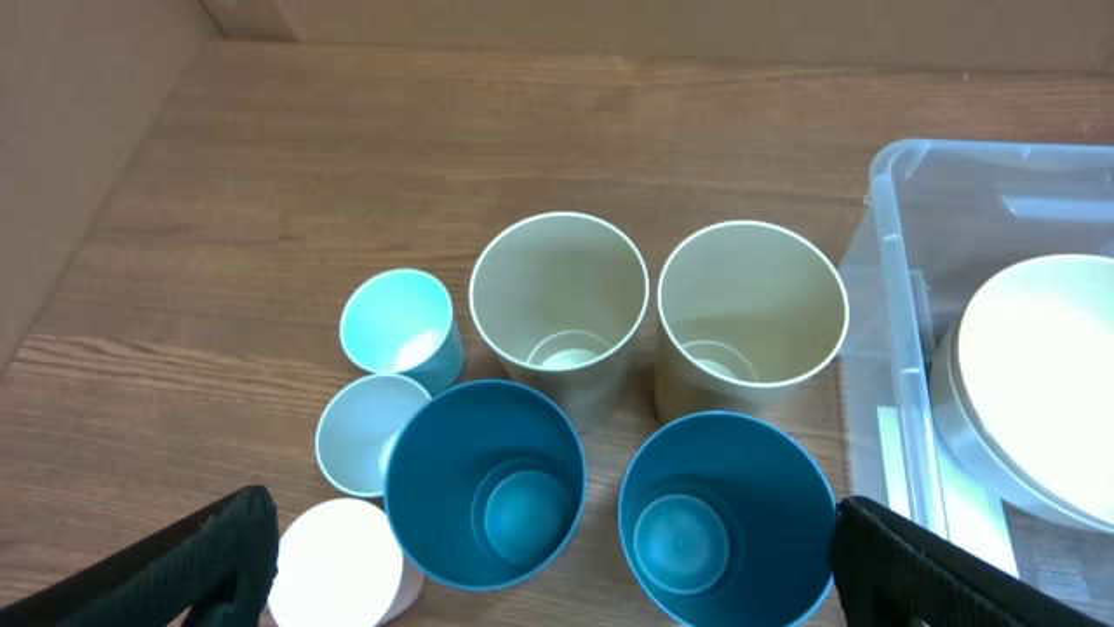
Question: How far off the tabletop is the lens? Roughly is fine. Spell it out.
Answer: Four hundred sixteen millimetres

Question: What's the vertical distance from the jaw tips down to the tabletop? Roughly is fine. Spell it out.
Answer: Three hundred sixteen millimetres

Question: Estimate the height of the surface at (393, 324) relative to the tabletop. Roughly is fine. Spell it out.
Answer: Forty-eight millimetres

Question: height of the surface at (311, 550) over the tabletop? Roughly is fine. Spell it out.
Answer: Ninety-one millimetres

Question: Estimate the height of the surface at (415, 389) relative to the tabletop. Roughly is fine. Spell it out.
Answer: Seventy millimetres

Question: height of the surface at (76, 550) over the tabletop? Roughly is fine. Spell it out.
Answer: Zero millimetres

